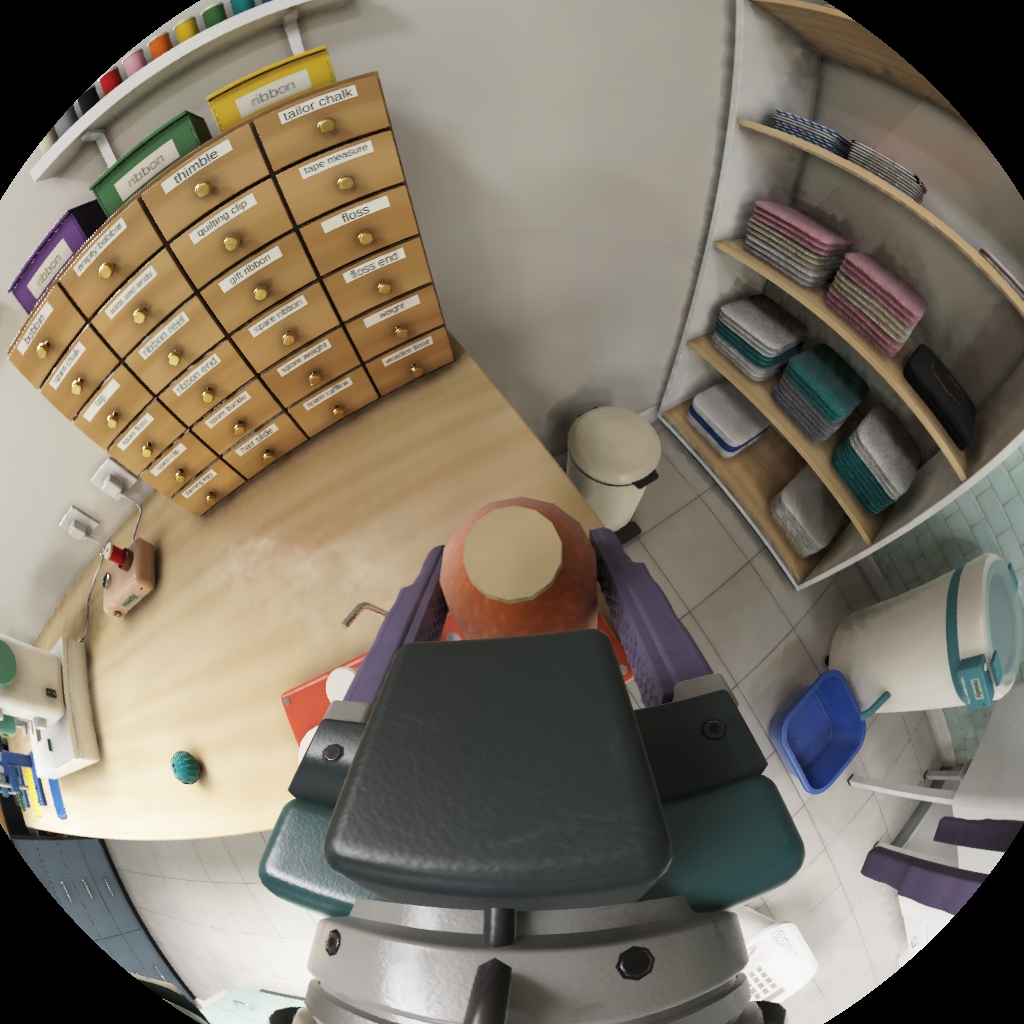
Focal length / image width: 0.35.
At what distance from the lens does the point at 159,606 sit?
1.181 ft

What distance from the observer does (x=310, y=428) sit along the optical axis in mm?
429

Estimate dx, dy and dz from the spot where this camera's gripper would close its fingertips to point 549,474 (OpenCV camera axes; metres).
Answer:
(0.036, -0.060, 0.221)

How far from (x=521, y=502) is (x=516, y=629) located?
41 mm

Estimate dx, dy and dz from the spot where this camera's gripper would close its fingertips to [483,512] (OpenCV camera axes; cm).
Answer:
(-1.4, -1.9, -5.0)

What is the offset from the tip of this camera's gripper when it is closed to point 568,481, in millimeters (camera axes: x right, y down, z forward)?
(56, -52, 215)

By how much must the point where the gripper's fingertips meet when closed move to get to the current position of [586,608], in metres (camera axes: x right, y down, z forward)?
(0.019, 0.011, -0.058)

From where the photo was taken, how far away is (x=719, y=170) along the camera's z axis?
0.479 m

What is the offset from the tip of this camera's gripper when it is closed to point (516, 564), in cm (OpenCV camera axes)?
(-0.4, -0.5, -6.9)

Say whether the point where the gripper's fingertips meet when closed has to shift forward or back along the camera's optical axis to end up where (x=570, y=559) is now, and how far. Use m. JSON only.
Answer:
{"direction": "back", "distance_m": 0.064}

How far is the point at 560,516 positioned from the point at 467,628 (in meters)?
0.046

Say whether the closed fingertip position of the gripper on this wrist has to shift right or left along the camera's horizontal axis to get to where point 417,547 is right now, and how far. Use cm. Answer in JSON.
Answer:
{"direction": "left", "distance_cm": 10.3}

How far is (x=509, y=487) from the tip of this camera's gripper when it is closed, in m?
0.223

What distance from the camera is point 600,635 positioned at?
46 millimetres

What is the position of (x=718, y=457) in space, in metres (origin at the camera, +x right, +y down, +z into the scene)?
(0.744, -0.196, 1.147)

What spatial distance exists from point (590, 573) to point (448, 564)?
0.045m

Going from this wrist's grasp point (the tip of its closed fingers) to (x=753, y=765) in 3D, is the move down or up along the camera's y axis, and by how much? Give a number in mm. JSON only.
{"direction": "down", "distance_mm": 20}

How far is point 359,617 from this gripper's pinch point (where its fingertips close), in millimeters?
251

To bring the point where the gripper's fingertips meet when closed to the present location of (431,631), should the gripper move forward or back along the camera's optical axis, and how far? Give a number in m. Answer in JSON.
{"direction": "back", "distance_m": 0.052}

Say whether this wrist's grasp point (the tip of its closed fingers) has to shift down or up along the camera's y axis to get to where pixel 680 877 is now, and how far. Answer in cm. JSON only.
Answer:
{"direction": "down", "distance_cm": 2.6}
